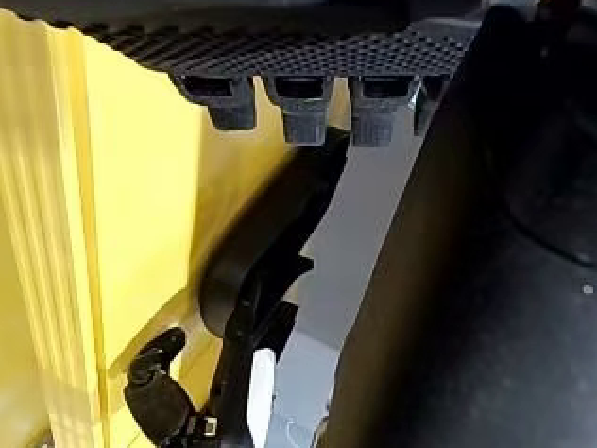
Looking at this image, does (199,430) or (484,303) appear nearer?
(484,303)

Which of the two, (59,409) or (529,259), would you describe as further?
(59,409)

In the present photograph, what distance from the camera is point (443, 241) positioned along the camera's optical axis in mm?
64

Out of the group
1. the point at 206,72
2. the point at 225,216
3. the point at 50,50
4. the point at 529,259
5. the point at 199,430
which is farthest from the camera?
the point at 225,216

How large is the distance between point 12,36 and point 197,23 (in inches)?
9.45

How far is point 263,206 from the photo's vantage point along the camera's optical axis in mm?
536

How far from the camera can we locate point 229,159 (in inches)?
18.15

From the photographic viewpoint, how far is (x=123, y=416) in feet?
1.705

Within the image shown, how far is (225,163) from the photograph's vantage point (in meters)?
0.457

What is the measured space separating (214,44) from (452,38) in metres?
0.041

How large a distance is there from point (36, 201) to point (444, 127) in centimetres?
32.7

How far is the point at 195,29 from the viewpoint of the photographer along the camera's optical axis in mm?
80

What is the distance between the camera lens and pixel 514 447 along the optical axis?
70mm

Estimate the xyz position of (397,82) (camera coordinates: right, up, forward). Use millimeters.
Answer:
(24, 34, 134)

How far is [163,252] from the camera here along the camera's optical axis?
0.435 metres

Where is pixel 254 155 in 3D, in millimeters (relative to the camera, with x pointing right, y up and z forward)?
(-38, 60, 499)

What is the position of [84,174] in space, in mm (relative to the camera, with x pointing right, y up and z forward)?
(-115, 27, 322)

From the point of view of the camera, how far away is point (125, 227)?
378mm

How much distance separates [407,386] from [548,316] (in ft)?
0.069

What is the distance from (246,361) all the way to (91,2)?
1.312 feet

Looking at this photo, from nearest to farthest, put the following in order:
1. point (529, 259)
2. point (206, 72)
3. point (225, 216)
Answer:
point (529, 259), point (206, 72), point (225, 216)

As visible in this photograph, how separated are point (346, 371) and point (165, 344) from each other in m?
0.408

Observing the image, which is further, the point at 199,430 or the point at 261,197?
the point at 261,197
